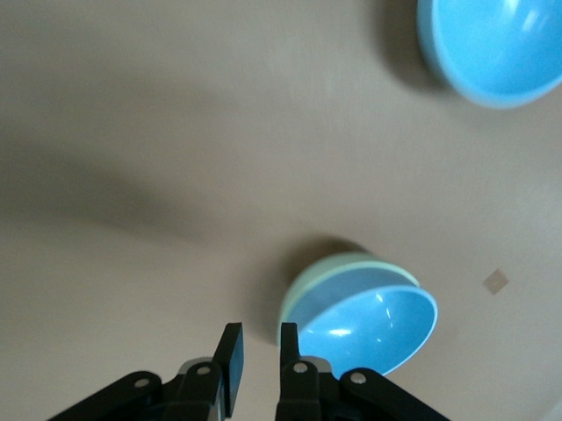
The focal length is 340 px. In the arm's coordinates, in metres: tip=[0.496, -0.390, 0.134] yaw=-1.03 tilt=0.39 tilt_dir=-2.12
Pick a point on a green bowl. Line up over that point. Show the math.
Green bowl: at (324, 279)
Spot straight below the gripper: (239, 218)
Offset right in the picture ≈ 0.062 m
Offset up in the picture ≈ -0.040 m
Picture right, in the arm's axes = (cos(yaw), sin(yaw)) = (cos(-1.03), sin(-1.03)) = (0.515, -0.857)
Picture up, in the arm's axes = (-sin(yaw), cos(yaw)) = (0.857, 0.515)
Move = offset right * picture right + offset up * picture up = 0.062 * (0.515, -0.857) + (-0.040) * (0.857, 0.515) = (-0.002, -0.074) m
Target = tip + move = (0.496, -0.390) + (-0.002, -0.074) = (0.494, -0.464) m
Length of the move = sqrt((-0.002)^2 + (-0.074)^2) = 0.074 m
Lined up to begin with (within 0.02 m)? 0.074 >= 0.02, so no
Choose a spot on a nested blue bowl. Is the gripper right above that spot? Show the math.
Nested blue bowl: at (373, 324)
Spot straight below the gripper: (239, 218)
Offset right in the picture ≈ 0.121 m
Offset up in the picture ≈ -0.117 m
Picture right, in the arm's axes = (cos(yaw), sin(yaw)) = (cos(-1.03), sin(-1.03)) = (0.515, -0.857)
Picture up, in the arm's axes = (-sin(yaw), cos(yaw)) = (0.857, 0.515)
Move = offset right * picture right + offset up * picture up = 0.121 * (0.515, -0.857) + (-0.117) * (0.857, 0.515) = (-0.038, -0.164) m
Target = tip + move = (0.496, -0.390) + (-0.038, -0.164) = (0.458, -0.554) m
Length of the move = sqrt((-0.038)^2 + (-0.164)^2) = 0.168 m
Lined up (within 0.02 m)? 0.168 >= 0.02, so no
